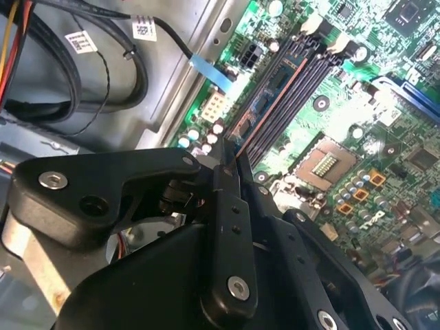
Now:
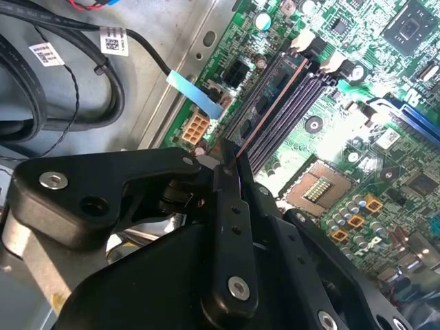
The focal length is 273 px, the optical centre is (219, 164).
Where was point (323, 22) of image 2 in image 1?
[330, 7]
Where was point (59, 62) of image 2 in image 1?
[92, 48]
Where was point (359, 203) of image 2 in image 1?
[363, 178]
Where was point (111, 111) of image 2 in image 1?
[137, 93]
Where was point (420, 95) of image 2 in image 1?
[420, 74]
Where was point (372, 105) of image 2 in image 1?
[375, 83]
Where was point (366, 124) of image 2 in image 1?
[369, 102]
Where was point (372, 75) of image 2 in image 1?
[374, 56]
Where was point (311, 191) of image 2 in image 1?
[319, 167]
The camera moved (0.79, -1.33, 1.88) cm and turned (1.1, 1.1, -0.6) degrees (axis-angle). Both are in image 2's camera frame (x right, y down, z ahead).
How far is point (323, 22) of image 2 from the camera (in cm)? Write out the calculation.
Match in image 1: (330, 7)
Lens distortion: small
With the camera's turn undone = (330, 7) rotated by (-1.1, -1.1, 0.6) degrees = (324, 16)
Disparity in y = 16 - 22 = -6 px, too small to triangulate
Estimated depth ~ 14.9 cm
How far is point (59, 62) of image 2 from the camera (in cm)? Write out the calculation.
Match in image 1: (92, 48)
Lens distortion: small
With the camera's turn undone = (92, 48) rotated by (-1.1, -1.1, 0.6) degrees = (88, 52)
Disparity in x = 88 - 59 = 29 px
Pixels from centre = 88 - 219 = -131 px
Depth = (focal length * move right - pixels from centre * move ahead) / disparity = (273 * 0.79 - (-131) * 1.88) / 29 = (215.67 - (-246.28)) / 29 = 461.95 / 29 = 15.9 cm
